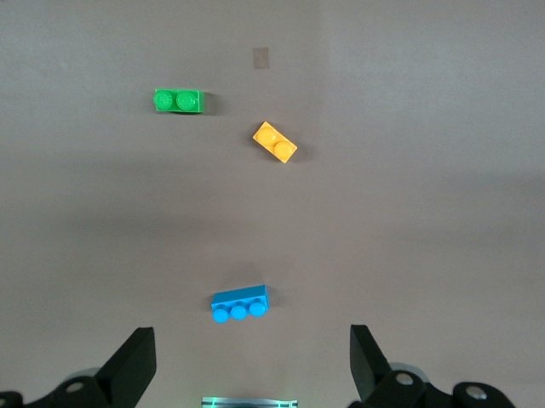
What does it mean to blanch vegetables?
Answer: Boil briefly, then cool in ice water
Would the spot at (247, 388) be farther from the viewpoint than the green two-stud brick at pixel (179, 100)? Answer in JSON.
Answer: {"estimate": true}
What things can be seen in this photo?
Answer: There is a green brick, a yellow-orange brick, a blue brick, two black gripper fingers and a shiny greenish edge of something at the bottom.
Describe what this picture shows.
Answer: Three colourful toy bricks lie spread out on a plain grey surface, with a black robot gripper reaching in from the bottom.
